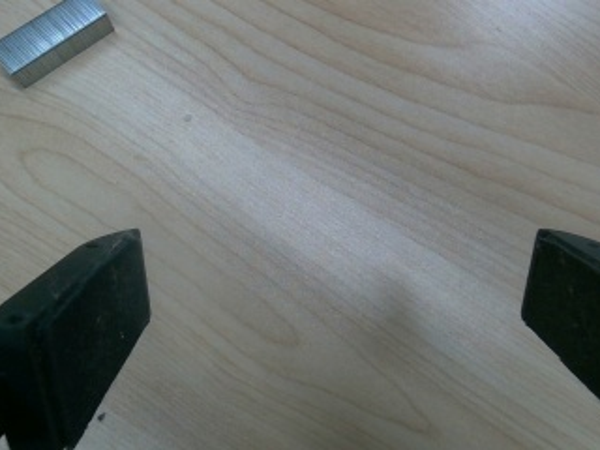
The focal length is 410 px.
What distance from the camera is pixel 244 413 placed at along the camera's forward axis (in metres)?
0.118

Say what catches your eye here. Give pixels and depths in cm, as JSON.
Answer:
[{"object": "staples", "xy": [49, 38], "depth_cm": 12.9}]

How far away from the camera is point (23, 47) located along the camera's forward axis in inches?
5.04

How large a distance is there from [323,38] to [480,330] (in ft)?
0.376

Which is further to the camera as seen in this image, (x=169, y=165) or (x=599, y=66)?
(x=599, y=66)

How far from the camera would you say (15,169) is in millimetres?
127

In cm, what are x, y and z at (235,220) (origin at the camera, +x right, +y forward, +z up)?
(-2.0, 13.0, 0.1)

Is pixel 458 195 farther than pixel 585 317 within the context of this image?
Yes

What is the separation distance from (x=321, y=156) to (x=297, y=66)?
35mm

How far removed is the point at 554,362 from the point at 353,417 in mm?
68

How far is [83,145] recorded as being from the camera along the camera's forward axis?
13.1 centimetres

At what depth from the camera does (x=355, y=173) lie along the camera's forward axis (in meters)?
0.137

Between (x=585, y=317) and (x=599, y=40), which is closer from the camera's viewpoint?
(x=585, y=317)

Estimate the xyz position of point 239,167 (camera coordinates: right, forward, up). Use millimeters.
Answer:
(-20, 134, 19)

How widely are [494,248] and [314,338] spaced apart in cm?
6.8

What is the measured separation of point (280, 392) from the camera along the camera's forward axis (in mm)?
120

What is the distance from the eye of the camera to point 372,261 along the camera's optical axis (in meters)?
0.131

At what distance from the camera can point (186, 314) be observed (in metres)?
0.123
